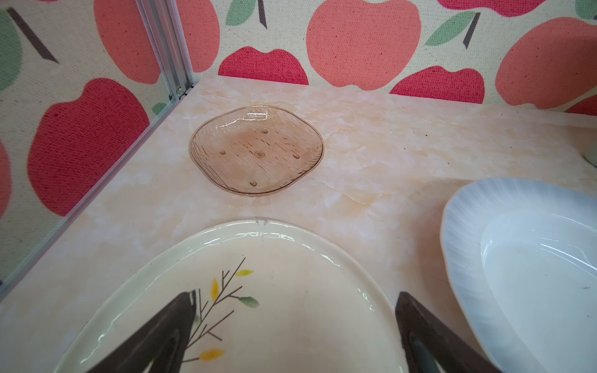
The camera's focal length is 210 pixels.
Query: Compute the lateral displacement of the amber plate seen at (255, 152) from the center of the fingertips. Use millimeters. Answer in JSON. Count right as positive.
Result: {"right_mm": -50}
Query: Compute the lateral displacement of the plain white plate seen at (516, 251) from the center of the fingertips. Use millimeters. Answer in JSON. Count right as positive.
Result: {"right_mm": 206}
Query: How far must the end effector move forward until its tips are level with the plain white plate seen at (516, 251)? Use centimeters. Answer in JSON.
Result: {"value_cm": 8.3}
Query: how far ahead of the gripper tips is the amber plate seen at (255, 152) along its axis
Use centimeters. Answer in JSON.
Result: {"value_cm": 18.9}
